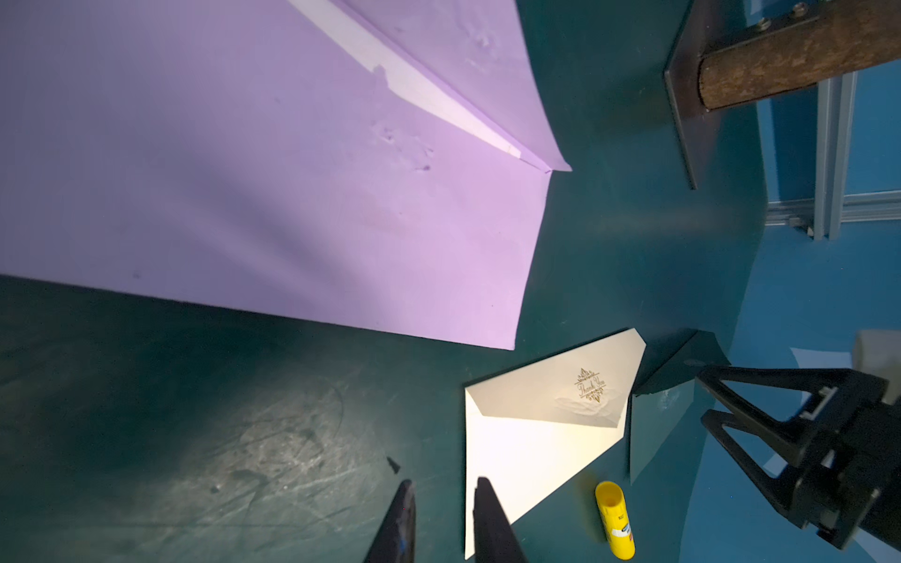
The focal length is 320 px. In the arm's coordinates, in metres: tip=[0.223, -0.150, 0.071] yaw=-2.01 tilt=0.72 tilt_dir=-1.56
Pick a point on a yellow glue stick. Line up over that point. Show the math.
Yellow glue stick: pixel (615, 519)
Going straight down, the gripper lands at: (364, 401)
Gap right in the image ≈ 0.234 m
Gap up in the image ≈ -0.177 m
Image right, in the arm's axes = (cos(yaw), sin(yaw)) = (cos(-2.01), sin(-2.01)) = (-0.425, -0.905)
Image up, in the arm's axes = (-sin(yaw), cos(yaw)) = (0.905, -0.425)
Move = gap right × image right + gap up × image up = 0.234 × (-0.425, -0.905) + (-0.177) × (0.905, -0.425) = (-0.260, -0.137) m
New position = tip + move = (0.223, -0.150) + (-0.260, -0.137) = (-0.037, -0.287) m
Length of the move = √((-0.260)² + (-0.137)²) = 0.294 m
Lined up already (within 0.02 m)? 0.294 ≥ 0.02, so no
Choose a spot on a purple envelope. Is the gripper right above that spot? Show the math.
Purple envelope: pixel (293, 195)
Going straight down, the gripper lands at: (364, 401)
Gap right in the image ≈ -0.024 m
Gap up in the image ≈ 0.081 m
Image right, in the arm's axes = (cos(yaw), sin(yaw)) = (cos(-2.01), sin(-2.01)) = (-0.425, -0.905)
Image up, in the arm's axes = (-sin(yaw), cos(yaw)) = (0.905, -0.425)
Move = gap right × image right + gap up × image up = -0.024 × (-0.425, -0.905) + 0.081 × (0.905, -0.425) = (0.084, -0.013) m
New position = tip + move = (0.223, -0.150) + (0.084, -0.013) = (0.307, -0.163) m
Length of the move = √(0.084² + (-0.013)²) = 0.085 m
Lined up (within 0.02 m)? 0.085 ≥ 0.02, so no
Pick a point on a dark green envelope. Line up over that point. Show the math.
Dark green envelope: pixel (653, 429)
Going straight down, the gripper lands at: (364, 401)
Gap right in the image ≈ 0.358 m
Gap up in the image ≈ -0.143 m
Image right, in the arm's axes = (cos(yaw), sin(yaw)) = (cos(-2.01), sin(-2.01)) = (-0.425, -0.905)
Image up, in the arm's axes = (-sin(yaw), cos(yaw)) = (0.905, -0.425)
Move = gap right × image right + gap up × image up = 0.358 × (-0.425, -0.905) + (-0.143) × (0.905, -0.425) = (-0.282, -0.263) m
New position = tip + move = (0.223, -0.150) + (-0.282, -0.263) = (-0.059, -0.413) m
Length of the move = √((-0.282)² + (-0.263)²) = 0.386 m
Lined up already (within 0.02 m)? 0.386 ≥ 0.02, so no
